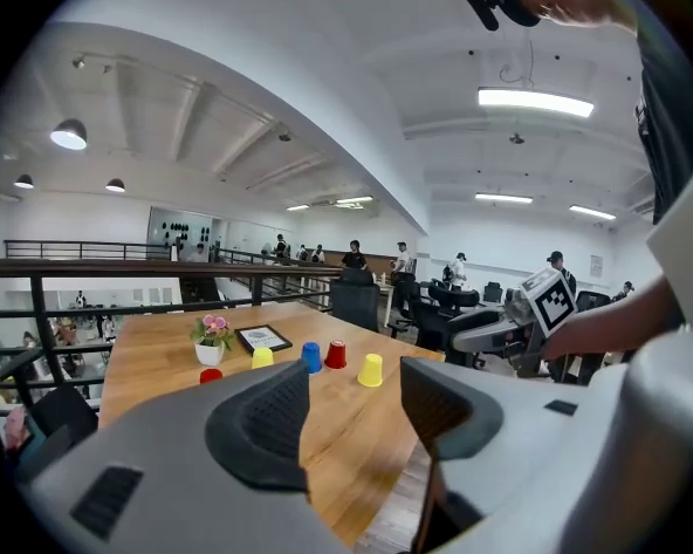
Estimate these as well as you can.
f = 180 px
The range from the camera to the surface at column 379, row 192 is 8 ft.
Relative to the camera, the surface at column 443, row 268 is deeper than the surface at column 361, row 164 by 9 ft.
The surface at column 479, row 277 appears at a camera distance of 13 ft.
